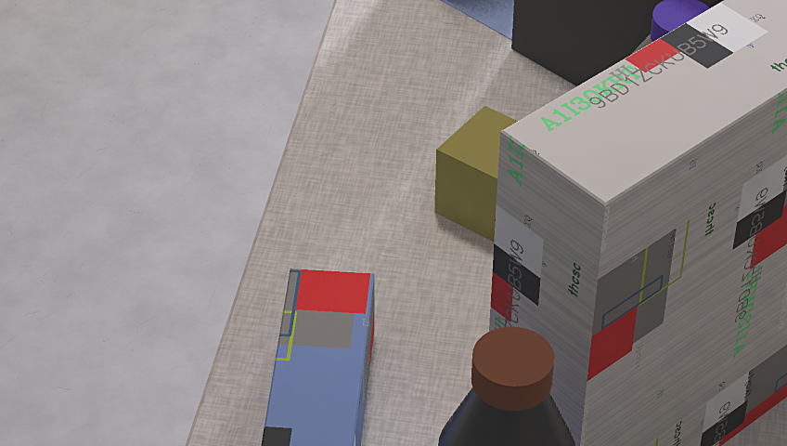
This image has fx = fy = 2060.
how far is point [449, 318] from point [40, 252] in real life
130.1 cm
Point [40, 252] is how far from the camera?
223.8 cm
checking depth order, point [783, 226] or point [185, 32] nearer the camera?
point [783, 226]
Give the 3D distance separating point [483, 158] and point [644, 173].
26.4 cm
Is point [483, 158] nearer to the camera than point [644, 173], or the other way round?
point [644, 173]
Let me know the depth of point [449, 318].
100.4 cm
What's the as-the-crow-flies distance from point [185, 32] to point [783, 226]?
172.9 cm
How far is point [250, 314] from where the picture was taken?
100.4 cm
